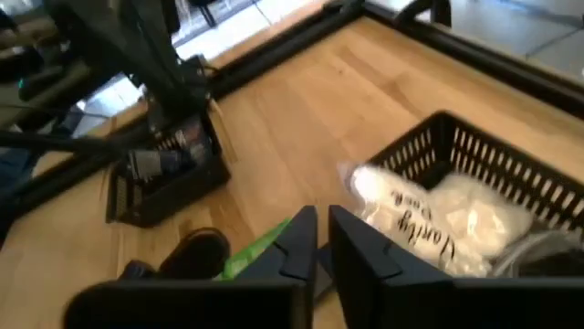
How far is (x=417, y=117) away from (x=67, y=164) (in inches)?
23.63

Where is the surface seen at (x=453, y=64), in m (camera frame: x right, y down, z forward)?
(0.196, -0.125, 0.369)

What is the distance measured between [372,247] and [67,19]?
22.6 centimetres

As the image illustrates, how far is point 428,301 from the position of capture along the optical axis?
0.04 meters

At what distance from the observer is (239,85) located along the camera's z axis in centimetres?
52.1

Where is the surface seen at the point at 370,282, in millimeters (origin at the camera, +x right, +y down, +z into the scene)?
(16, 25, 63)

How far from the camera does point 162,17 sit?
0.20 metres

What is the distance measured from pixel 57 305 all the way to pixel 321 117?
15.63 inches

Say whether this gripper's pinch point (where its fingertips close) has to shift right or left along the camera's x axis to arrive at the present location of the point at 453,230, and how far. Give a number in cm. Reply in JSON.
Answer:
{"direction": "right", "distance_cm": 10.5}

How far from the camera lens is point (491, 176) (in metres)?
0.24

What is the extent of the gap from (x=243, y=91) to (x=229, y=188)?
0.21 meters

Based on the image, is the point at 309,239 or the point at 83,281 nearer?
the point at 309,239

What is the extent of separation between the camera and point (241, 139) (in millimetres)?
428

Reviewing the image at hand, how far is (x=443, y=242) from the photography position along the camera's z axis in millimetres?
183

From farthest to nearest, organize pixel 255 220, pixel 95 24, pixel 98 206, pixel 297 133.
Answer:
pixel 98 206
pixel 297 133
pixel 255 220
pixel 95 24

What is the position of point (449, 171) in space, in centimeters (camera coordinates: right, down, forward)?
(13.9, 0.6, 27.0)

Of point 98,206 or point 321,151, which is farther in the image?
point 98,206

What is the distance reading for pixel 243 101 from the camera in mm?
490

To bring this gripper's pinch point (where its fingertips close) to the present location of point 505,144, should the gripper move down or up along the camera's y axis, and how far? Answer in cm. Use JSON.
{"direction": "up", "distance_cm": 3.3}

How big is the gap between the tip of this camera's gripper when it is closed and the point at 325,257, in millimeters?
152

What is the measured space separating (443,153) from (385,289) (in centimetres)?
25.0

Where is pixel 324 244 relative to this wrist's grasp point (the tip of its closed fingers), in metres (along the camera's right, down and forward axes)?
(0.013, 0.052, 0.152)

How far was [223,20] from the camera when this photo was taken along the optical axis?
3.12m

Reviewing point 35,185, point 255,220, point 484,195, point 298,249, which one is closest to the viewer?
point 298,249

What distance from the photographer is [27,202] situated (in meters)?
0.51

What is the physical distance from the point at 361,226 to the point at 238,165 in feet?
1.06
